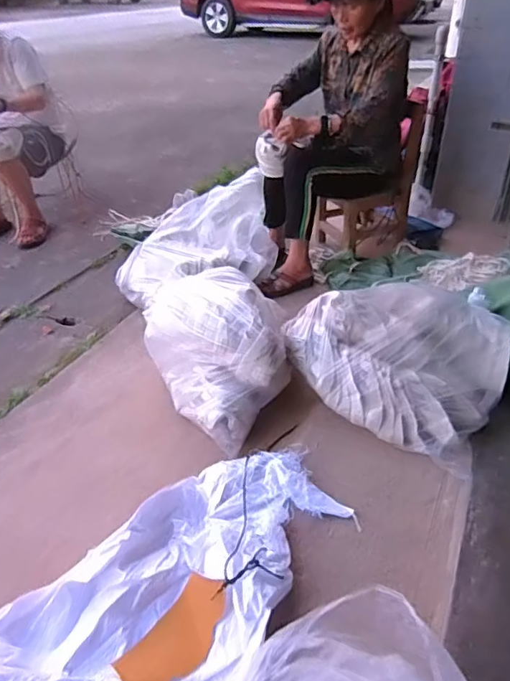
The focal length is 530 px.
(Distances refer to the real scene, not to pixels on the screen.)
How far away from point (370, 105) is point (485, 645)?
1.564 meters

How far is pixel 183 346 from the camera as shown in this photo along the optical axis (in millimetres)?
1391

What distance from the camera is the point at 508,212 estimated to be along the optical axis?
242.8 cm

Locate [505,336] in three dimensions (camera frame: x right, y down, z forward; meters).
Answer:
(0.661, -0.012, 1.400)

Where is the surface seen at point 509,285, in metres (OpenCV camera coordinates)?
(0.682, -0.149, 1.419)

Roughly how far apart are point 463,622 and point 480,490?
1.020 ft

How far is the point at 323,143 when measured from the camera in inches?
73.41

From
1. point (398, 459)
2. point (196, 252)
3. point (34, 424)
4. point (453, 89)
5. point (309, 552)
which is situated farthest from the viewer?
point (453, 89)

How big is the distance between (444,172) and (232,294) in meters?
1.550

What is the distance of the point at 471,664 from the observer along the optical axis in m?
0.886

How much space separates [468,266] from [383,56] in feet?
2.484

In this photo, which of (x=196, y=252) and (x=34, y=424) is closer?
(x=34, y=424)

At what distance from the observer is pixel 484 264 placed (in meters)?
1.749

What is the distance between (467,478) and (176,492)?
0.652 m

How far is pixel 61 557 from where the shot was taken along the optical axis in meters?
1.111

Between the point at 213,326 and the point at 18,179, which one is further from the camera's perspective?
the point at 18,179

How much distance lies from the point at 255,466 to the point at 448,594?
0.469 meters

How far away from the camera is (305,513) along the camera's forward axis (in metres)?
1.118

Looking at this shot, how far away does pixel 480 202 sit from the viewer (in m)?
2.453

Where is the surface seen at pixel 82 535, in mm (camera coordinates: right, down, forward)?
(-373, 420, 1147)

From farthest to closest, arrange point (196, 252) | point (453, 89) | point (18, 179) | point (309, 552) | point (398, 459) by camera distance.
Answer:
point (18, 179) → point (453, 89) → point (196, 252) → point (398, 459) → point (309, 552)

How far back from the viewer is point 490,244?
2.342m

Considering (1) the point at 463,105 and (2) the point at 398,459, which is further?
(1) the point at 463,105
